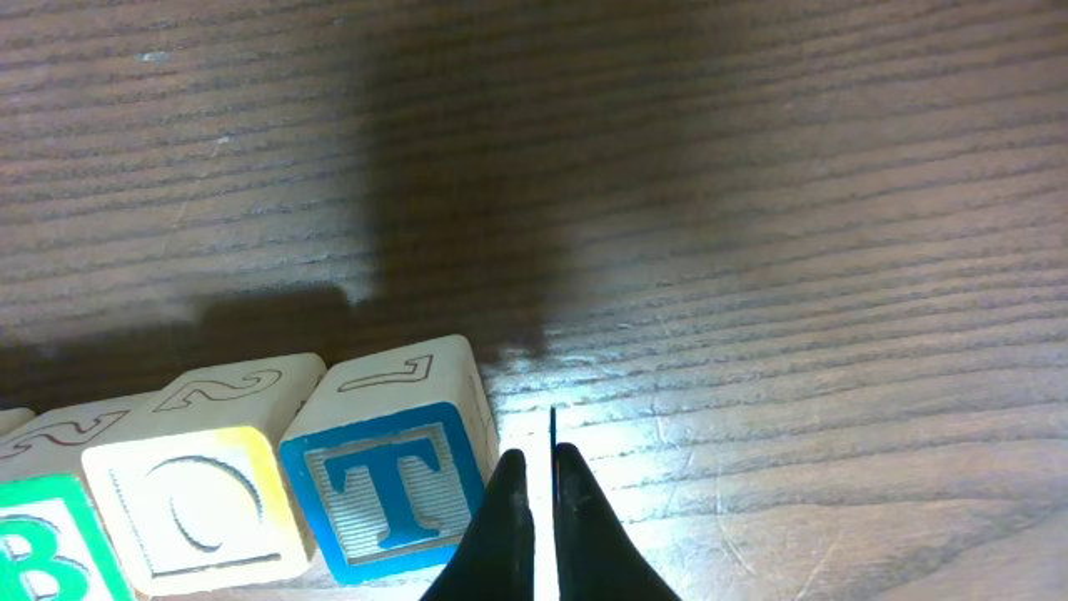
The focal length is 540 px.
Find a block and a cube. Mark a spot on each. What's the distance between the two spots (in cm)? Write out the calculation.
Block: at (391, 436), depth: about 8.5 cm
Cube: at (57, 556), depth: about 8.7 cm
Gap across the image: about 5.8 cm
Depth gap = 8.7 - 8.5 = 0.2 cm
Straight-line distance = sqrt(gap across the image^2 + depth gap^2) = sqrt(5.8^2 + 0.2^2) = 5.8 cm
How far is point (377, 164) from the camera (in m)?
0.103
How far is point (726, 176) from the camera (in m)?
0.107
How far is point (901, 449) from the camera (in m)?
0.127
